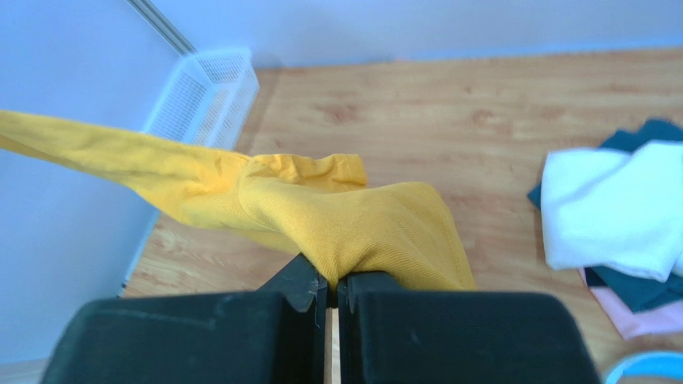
Question: Say which is more distant from the camera: the point at [505, 159] or the point at [113, 68]. Reply in plain English.
Answer: Comparing the point at [113, 68] and the point at [505, 159], the more distant object is the point at [113, 68].

Question: Looking at this photo, is the point at [606, 78] or the point at [283, 272] farther from where the picture was taken? Reply in plain English.
Answer: Of the point at [606, 78] and the point at [283, 272], the one farther from the camera is the point at [606, 78].

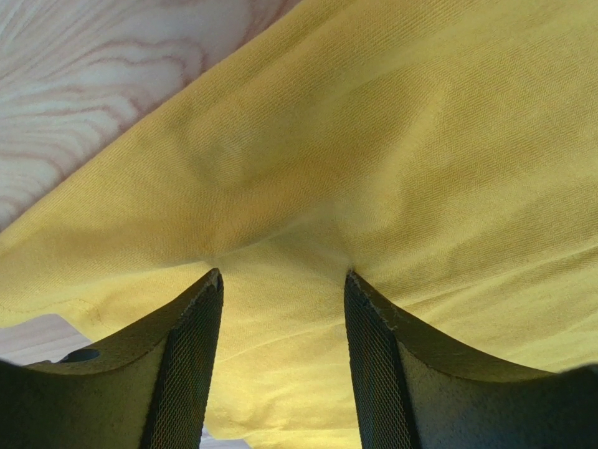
Question: Say which is more distant from the camera: the point at [435, 251] or the point at [176, 79]. Reply in plain English.
Answer: Comparing the point at [176, 79] and the point at [435, 251], the more distant object is the point at [435, 251].

Question: Looking at this photo, is the point at [263, 411] or the point at [240, 68] farther from where the picture was taken? Reply in plain English.
Answer: Of the point at [263, 411] and the point at [240, 68], the one farther from the camera is the point at [263, 411].

